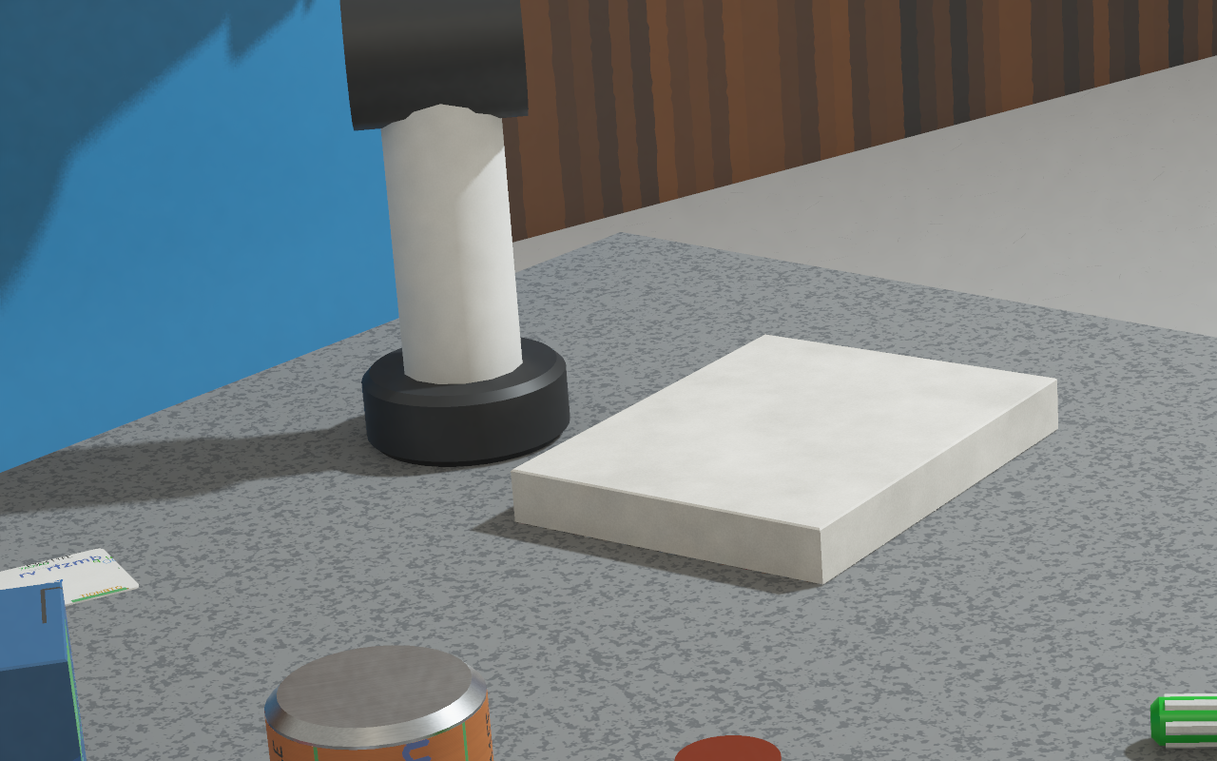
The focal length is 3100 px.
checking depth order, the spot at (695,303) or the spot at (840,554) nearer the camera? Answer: The spot at (840,554)
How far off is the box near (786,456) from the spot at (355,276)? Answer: Around 50 cm
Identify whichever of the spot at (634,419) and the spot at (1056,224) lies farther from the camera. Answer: The spot at (1056,224)
